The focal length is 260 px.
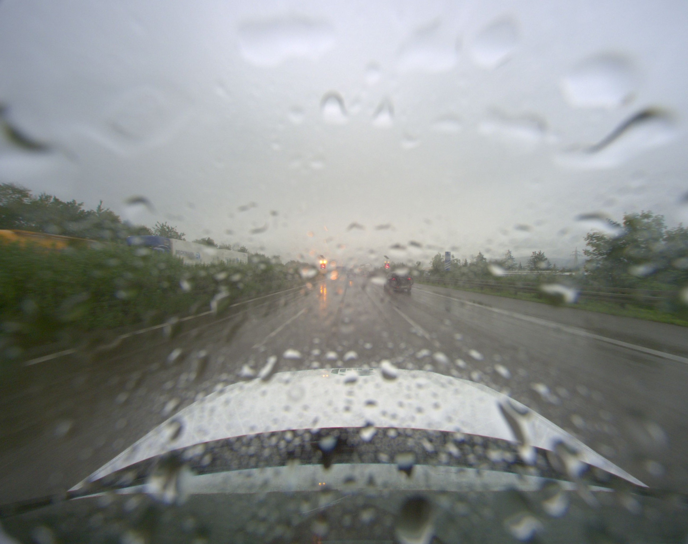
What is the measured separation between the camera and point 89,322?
6552 mm

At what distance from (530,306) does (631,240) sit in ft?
31.7

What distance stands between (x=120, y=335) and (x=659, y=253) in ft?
90.3

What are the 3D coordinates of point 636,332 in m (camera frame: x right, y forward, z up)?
(6.98, 6.26, -1.50)

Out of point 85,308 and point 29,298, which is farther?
point 85,308

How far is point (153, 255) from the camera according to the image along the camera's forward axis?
11.7 m

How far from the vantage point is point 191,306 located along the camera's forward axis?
10538 millimetres

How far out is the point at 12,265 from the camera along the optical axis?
5201 mm

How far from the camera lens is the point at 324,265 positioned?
77.1 metres

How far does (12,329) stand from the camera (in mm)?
5072

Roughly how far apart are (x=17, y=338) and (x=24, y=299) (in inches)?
30.2

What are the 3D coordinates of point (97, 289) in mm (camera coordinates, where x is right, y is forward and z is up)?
(-6748, 6918, -502)

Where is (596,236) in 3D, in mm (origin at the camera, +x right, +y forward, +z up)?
(17025, 17674, 2308)

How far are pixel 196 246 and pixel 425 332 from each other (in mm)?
26193

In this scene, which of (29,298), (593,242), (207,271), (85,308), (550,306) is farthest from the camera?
(593,242)

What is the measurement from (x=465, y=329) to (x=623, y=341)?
122 inches

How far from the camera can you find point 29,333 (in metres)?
5.28

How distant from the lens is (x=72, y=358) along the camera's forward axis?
19.8 feet

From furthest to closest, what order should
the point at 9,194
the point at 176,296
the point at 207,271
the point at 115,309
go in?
the point at 9,194 > the point at 207,271 > the point at 176,296 > the point at 115,309

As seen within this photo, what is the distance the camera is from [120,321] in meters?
7.33

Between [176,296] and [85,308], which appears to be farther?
[176,296]

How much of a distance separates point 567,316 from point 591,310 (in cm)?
232

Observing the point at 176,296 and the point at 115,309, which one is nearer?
the point at 115,309
